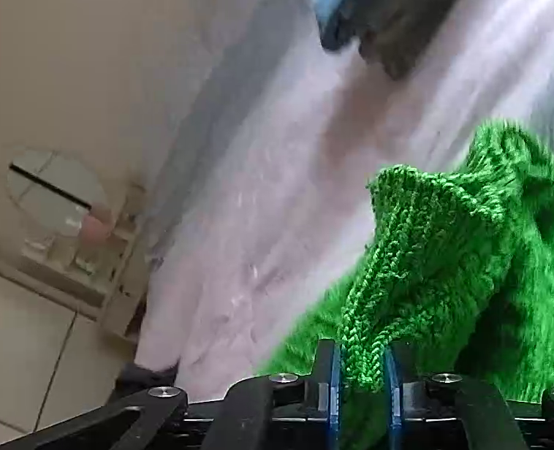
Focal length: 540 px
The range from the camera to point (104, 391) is 2338 millimeters.
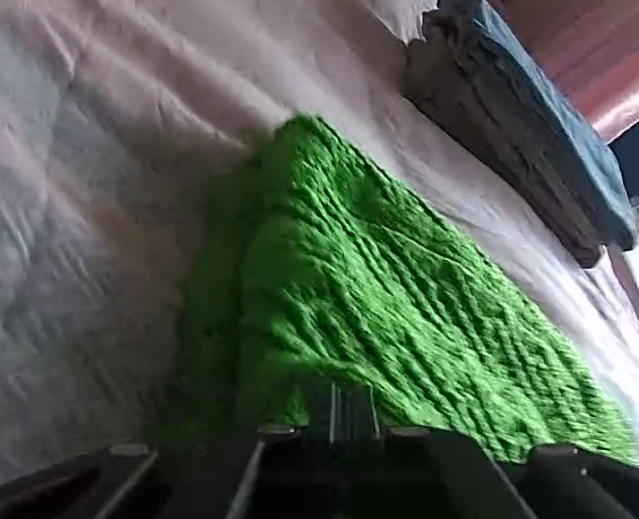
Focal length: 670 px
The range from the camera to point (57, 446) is 156 millimeters.
